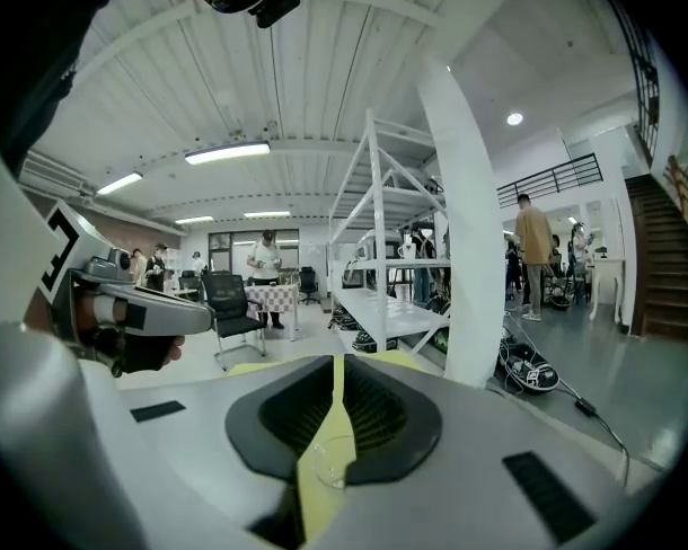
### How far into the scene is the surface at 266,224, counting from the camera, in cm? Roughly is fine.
473 cm or so.

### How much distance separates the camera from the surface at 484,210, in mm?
Approximately 723 mm.

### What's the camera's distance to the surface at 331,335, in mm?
Roughly 2549 mm.

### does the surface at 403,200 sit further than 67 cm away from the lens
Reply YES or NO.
YES

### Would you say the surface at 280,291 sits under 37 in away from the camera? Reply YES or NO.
NO

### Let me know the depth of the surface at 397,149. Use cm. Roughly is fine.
104 cm, roughly.

